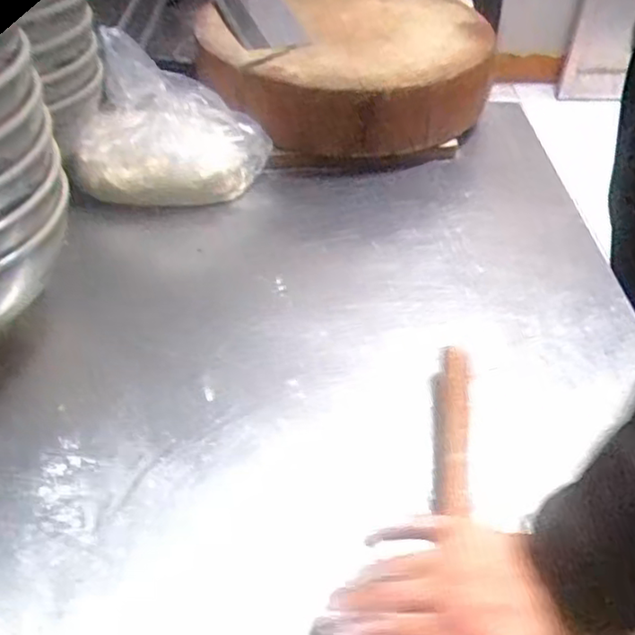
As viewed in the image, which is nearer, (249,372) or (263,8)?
(249,372)

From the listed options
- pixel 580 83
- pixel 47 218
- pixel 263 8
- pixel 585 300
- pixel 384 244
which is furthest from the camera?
pixel 580 83

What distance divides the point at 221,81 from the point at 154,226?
0.25m

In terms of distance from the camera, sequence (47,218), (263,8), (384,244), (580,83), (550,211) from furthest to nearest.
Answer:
(580,83) > (263,8) > (550,211) > (384,244) > (47,218)

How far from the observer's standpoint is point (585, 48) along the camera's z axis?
7.857ft

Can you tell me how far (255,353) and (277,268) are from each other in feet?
0.41

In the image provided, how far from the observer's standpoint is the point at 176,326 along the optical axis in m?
0.64

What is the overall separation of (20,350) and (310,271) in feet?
0.95

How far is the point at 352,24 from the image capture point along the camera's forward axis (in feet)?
3.02

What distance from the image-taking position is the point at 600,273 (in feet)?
2.32

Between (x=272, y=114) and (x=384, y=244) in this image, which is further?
(x=272, y=114)

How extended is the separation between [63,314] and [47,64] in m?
0.26

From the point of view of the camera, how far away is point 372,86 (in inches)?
31.62

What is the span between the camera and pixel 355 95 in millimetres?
801

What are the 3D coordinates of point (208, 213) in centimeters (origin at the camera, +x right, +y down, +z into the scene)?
(-13.0, -12.3, 79.3)

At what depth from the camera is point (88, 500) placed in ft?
1.64

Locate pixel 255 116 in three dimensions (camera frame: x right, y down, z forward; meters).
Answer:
(-0.080, -0.257, 0.851)

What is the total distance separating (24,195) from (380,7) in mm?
687

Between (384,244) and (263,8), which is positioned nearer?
(384,244)

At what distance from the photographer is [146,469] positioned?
51.7cm

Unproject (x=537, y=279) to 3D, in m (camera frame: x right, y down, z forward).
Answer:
(0.231, -0.040, 0.700)

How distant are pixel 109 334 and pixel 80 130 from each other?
0.865 ft

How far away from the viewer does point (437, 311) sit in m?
0.65
